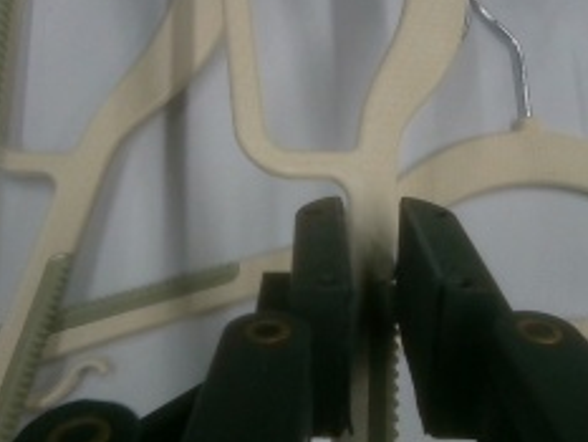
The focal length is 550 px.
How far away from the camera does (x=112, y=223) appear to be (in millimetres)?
162

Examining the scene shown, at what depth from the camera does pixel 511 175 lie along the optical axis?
0.181 meters

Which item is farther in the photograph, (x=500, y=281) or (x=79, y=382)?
(x=500, y=281)

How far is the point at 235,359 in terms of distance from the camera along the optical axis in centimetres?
6.3

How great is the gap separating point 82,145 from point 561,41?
0.169 meters

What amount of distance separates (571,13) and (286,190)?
0.128m

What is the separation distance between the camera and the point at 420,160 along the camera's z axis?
0.588 feet

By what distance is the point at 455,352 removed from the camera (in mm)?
72

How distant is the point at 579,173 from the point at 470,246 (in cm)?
12.7

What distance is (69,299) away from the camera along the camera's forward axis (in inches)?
6.17

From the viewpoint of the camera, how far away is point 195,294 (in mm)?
160

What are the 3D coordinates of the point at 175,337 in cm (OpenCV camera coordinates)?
(-3.4, 3.3, 15.9)

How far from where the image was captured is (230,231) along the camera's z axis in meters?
0.167

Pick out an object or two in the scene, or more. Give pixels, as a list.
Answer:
- cream hanger (417, 34)

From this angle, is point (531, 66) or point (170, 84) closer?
point (170, 84)

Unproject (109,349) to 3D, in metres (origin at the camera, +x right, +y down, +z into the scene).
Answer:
(-0.051, 0.036, 0.156)

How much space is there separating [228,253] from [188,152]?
1.31 inches

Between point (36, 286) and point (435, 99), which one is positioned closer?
point (36, 286)
